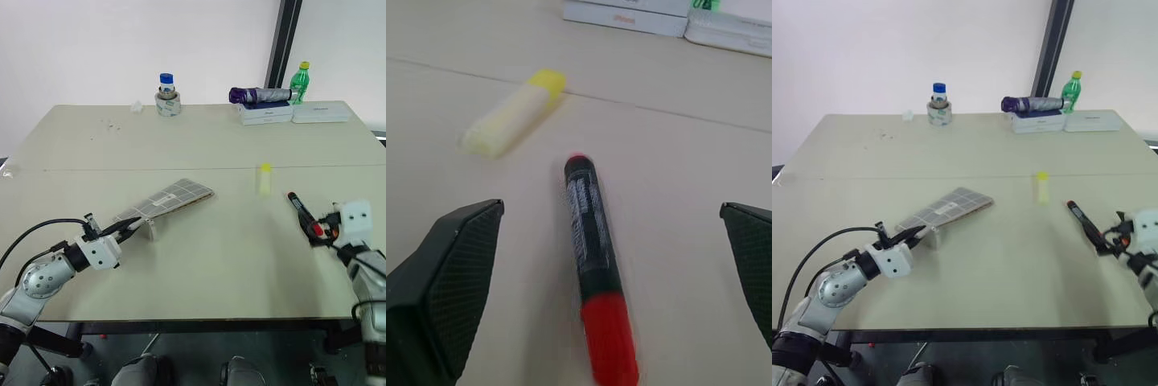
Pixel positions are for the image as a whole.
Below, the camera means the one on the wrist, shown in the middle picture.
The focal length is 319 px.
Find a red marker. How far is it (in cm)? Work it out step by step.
Location: (594, 258)
Edge pixels: (577, 276), (617, 267)
Size in the image = sqrt((617 - 577)^2 + (276 - 267)^2) = 41 px
Actual size: about 1.8 cm
Distance = focal length * actual size / size in the image = 319 * 1.8 / 41 = 14.0 cm
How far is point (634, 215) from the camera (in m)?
0.175
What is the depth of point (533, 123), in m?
0.229
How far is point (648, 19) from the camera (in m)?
0.446
